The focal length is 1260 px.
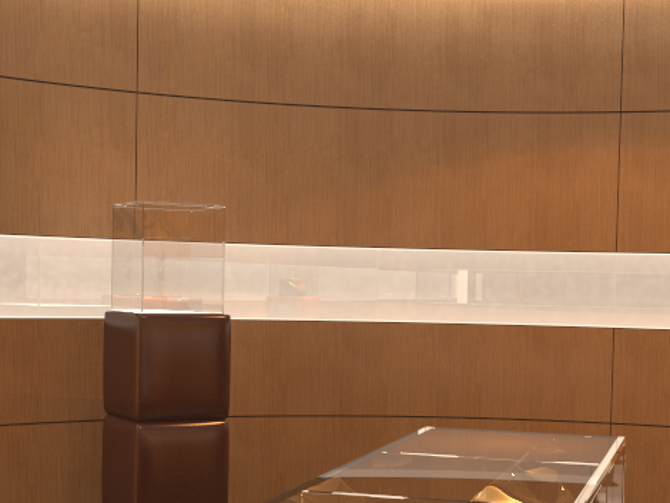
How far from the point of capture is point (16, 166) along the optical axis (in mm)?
6197

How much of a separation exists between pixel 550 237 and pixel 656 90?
944mm

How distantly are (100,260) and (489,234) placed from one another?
2070mm

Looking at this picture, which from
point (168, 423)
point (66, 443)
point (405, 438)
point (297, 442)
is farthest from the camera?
point (297, 442)

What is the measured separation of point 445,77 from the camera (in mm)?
6911

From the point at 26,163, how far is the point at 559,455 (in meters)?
3.78

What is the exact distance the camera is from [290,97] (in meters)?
6.82

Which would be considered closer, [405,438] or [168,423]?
[405,438]

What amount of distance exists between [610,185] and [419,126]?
1076 millimetres

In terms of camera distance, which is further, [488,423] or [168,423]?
[488,423]

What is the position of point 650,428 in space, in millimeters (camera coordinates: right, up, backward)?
(1683, -940, -6623)

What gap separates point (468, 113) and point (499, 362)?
136cm

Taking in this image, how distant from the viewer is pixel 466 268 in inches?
271

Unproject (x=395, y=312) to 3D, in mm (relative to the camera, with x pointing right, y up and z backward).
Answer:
(331, -335, -6879)

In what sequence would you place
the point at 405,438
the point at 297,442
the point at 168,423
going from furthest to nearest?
1. the point at 297,442
2. the point at 168,423
3. the point at 405,438

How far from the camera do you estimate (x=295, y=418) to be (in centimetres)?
679

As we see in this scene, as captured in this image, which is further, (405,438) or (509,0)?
(509,0)

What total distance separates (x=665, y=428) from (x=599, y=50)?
2042mm

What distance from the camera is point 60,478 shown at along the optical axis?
630 cm

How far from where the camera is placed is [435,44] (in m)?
6.91

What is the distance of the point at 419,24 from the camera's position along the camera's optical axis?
6918 millimetres

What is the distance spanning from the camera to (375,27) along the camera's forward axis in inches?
272

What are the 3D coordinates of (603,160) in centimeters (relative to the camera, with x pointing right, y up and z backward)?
(144, 49, -676)
